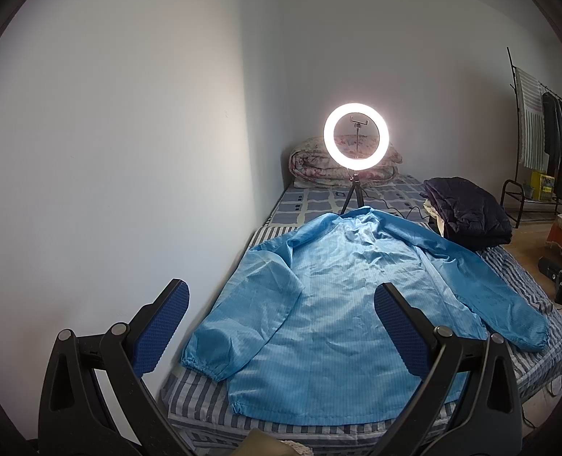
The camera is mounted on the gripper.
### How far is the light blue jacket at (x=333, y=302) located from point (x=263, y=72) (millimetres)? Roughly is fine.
1064

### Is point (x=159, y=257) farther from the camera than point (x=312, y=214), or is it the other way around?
point (x=312, y=214)

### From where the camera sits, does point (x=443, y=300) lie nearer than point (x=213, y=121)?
Yes.

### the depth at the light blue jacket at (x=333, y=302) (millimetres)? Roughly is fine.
485

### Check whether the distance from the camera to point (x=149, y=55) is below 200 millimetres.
No.

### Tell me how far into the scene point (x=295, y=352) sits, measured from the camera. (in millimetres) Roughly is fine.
372

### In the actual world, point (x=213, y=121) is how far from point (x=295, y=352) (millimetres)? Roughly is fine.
579

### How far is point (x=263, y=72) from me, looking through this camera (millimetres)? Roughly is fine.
920

